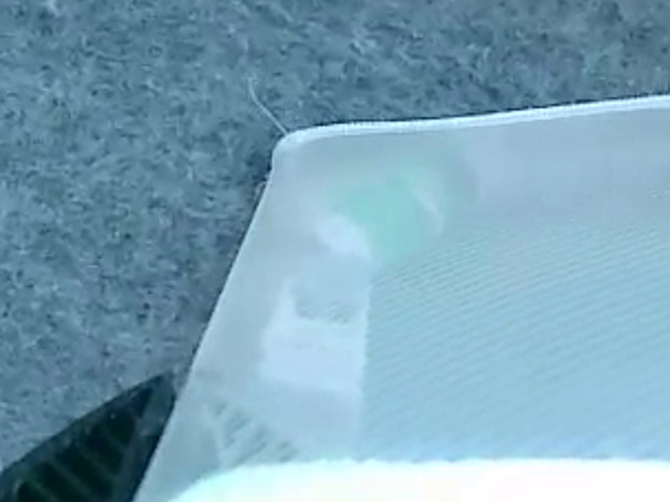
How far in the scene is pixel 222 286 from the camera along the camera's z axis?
0.816ft

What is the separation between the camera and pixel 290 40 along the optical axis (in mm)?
256

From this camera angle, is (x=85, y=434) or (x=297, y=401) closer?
(x=85, y=434)

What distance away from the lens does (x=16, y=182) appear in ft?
0.814

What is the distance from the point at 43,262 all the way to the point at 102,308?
1.9 cm

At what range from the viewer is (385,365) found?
0.762 ft

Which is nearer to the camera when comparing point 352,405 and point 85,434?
point 85,434

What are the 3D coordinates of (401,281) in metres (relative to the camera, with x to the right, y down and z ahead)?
(0.016, 0.007, 0.242)

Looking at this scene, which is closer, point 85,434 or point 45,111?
point 85,434

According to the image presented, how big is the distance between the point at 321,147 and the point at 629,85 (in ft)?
0.255

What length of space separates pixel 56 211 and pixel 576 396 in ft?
0.432

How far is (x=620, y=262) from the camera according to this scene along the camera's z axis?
0.805 ft

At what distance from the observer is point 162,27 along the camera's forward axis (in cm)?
25.3

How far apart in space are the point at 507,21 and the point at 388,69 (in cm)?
3.2

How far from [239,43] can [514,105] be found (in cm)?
7.1

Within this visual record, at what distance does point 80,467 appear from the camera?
0.367ft

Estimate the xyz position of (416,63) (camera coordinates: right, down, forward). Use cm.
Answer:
(2.0, -4.8, 25.9)

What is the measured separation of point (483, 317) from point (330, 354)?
3.6 cm

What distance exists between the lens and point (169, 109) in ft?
0.829

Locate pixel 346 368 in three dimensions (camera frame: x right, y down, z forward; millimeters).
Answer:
(2, 27, 232)

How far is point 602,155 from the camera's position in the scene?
0.254 metres
